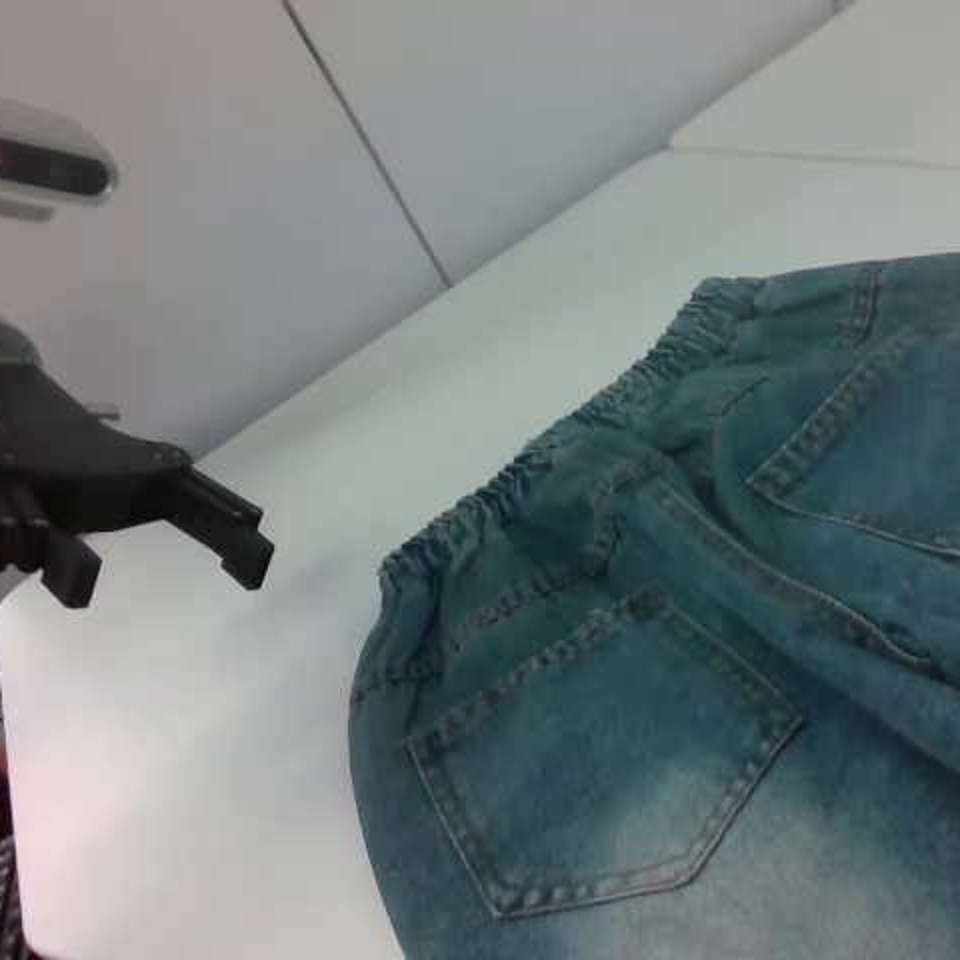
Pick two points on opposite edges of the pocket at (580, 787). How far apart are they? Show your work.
Physical size ~ 12.2 cm
Edges: (464, 862), (757, 674)
Apparent size = sqrt((757 - 464)**2 + (862 - 674)**2) = 348 px
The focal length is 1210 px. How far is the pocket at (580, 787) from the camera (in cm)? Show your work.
Distance = focal length * physical size / apparent size = 1210 * 12.2 / 348 = 42.4 cm
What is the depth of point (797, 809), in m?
0.375
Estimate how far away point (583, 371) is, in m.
0.734
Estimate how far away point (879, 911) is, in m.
0.333
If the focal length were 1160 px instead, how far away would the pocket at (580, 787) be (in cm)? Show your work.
Distance = focal length * physical size / apparent size = 1160 * 12.2 / 348 = 40.7 cm
